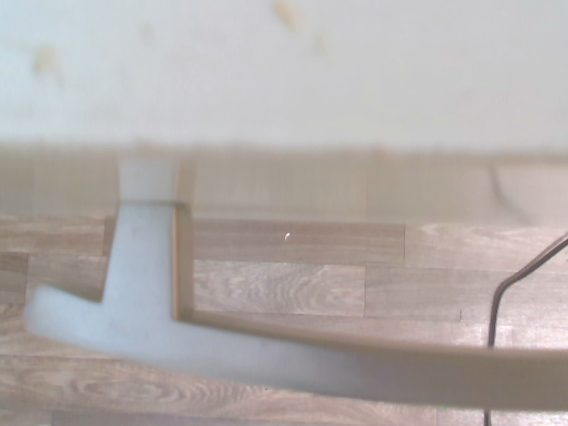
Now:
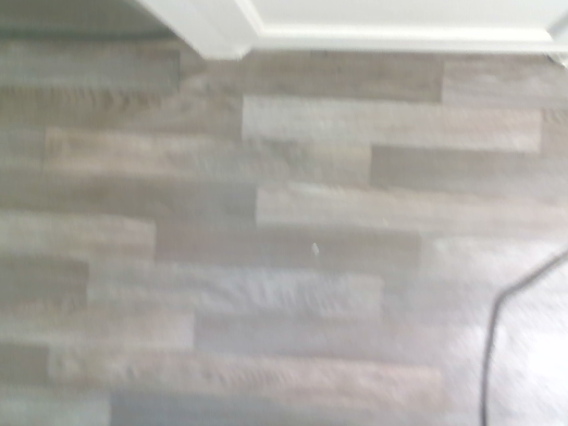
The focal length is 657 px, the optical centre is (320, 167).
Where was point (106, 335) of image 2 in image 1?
[47, 343]
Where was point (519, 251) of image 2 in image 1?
[518, 234]
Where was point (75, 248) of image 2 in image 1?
[14, 244]
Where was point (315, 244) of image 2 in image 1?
[288, 235]
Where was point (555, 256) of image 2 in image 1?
[559, 239]
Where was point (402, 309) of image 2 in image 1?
[387, 305]
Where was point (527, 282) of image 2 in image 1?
[529, 270]
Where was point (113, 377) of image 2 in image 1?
[56, 393]
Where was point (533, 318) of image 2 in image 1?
[538, 311]
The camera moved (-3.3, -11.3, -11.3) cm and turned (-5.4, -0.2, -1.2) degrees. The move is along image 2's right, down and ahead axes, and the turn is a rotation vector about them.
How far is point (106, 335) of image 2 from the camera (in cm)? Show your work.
Same point in image 1: (47, 343)
Lens distortion: small
Without the rotation = (47, 343) rotated by (5.4, 0.2, 1.2) degrees = (52, 272)
Disparity in y = 272 − 335 = -63 px
Pixels from centre = 272 − 167 = 105 px
Depth = (focal length × move down − pixels from centre × move ahead) ÷ disparity = (657 × (-11.3) − 105 × (-11.3)) ÷ (-63) = (-7424.1 − (-1186.5)) ÷ (-63) = -6237.6 ÷ (-63) = 99.0 cm
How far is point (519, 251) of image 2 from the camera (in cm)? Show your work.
Same point in image 1: (518, 234)
Lens distortion: small
Without the rotation = (518, 234) rotated by (5.4, 0.2, 1.2) degrees = (519, 176)
Disparity in y = 176 − 251 = -75 px
Pixels from centre = 176 − 167 = 9 px
Depth = (focal length × move down − pixels from centre × move ahead) ÷ disparity = (657 × (-11.3) − 9 × (-11.3)) ÷ (-75) = (-7424.1 − (-101.7)) ÷ (-75) = -7322.4 ÷ (-75) = 97.6 cm
